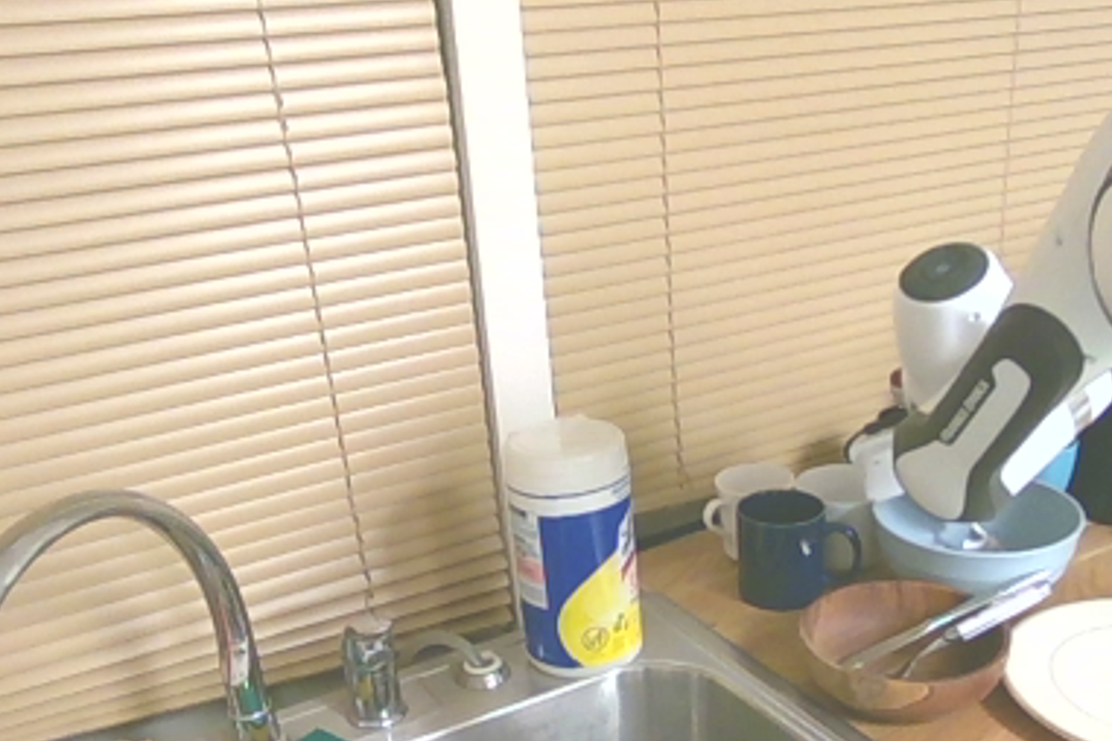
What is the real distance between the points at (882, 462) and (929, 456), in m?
0.190
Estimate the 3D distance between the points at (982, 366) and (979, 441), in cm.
6.8
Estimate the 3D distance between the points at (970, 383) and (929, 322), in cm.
13.7
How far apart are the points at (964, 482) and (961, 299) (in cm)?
14.0
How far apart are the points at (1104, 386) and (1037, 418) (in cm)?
15.1
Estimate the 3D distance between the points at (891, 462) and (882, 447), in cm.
1.8
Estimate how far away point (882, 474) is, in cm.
102.9
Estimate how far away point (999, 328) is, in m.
0.699
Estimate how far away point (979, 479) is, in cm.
80.4
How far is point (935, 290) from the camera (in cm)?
85.7
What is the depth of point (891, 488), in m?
1.048
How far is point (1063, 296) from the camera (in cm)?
66.3
